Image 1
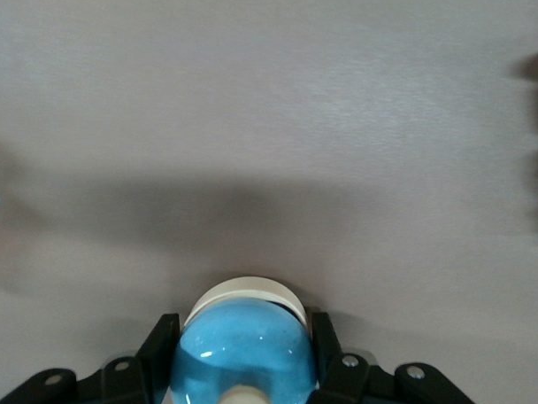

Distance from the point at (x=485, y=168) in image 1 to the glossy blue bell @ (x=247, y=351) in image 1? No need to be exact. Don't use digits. twelve centimetres
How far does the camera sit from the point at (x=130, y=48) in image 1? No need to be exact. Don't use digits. fifteen centimetres
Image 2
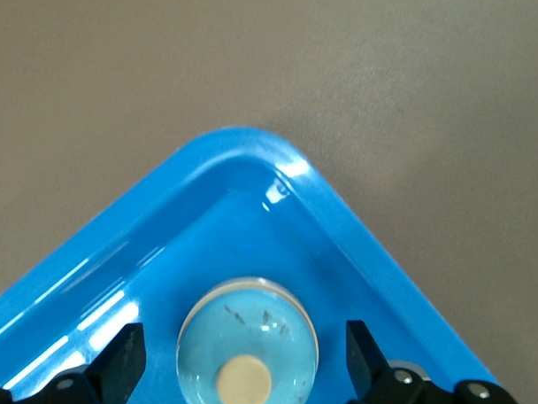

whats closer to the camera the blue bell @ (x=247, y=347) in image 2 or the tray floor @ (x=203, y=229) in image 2 the blue bell
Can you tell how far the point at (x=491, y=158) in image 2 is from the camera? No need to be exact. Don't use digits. eighteen centimetres
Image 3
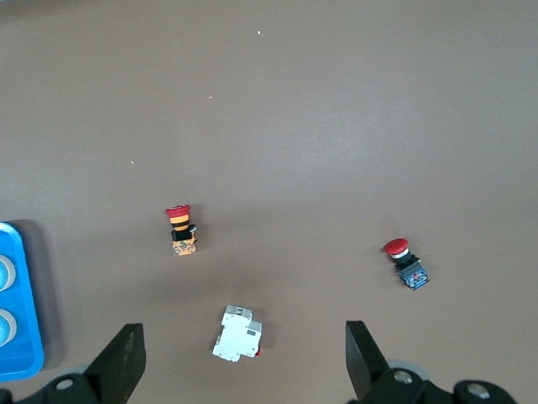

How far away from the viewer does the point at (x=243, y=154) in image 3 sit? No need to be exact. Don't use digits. fifty-six centimetres
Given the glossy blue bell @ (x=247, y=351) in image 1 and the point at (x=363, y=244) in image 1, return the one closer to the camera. the glossy blue bell @ (x=247, y=351) in image 1
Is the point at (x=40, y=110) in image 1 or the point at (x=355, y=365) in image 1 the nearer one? the point at (x=355, y=365) in image 1
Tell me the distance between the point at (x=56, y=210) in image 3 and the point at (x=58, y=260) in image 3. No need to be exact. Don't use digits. nine centimetres
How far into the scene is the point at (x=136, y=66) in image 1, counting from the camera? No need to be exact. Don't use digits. fifteen centimetres
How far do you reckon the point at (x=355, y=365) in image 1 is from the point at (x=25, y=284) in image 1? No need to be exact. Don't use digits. sixteen centimetres
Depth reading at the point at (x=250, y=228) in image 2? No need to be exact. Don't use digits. seventeen centimetres
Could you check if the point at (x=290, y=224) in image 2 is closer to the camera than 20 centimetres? yep
